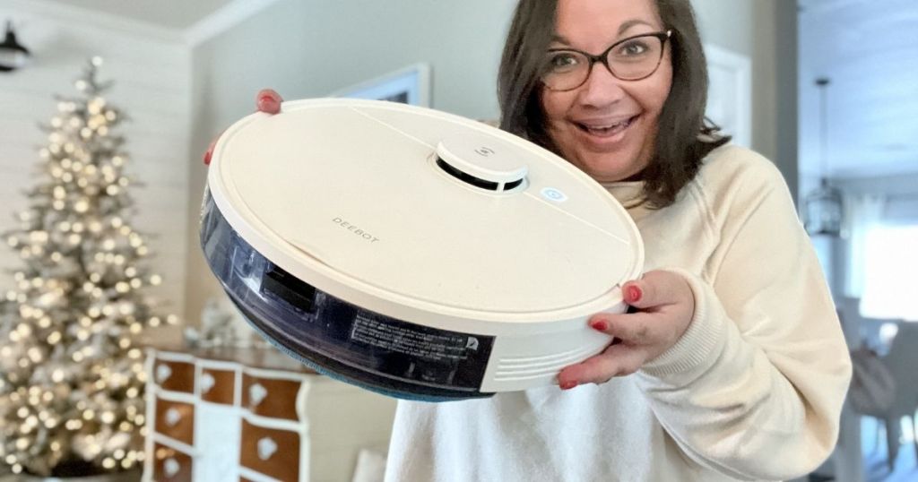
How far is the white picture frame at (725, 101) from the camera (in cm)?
186.4
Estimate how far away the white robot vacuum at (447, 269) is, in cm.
44.5
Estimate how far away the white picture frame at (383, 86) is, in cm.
249.6
